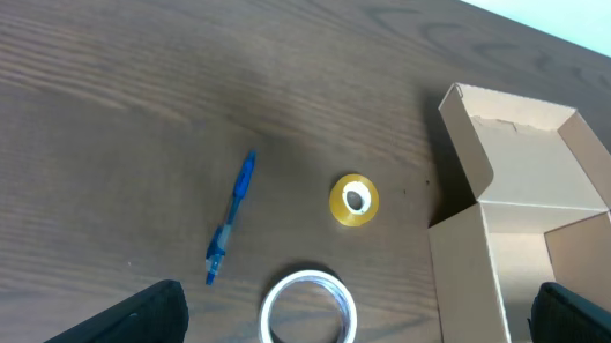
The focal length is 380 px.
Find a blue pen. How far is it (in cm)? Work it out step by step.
Position in the image: (216, 250)
Endpoints: (207, 275), (253, 151)
Apparent span = sqrt((253 - 207)**2 + (275 - 151)**2) = 132 px
True span ~ 13.4 cm
Depth = focal length * true span / apparent span = 380 * 13.4 / 132 = 38.6 cm
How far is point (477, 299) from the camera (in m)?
0.36
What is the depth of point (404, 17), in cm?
59.2
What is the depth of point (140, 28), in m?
0.42
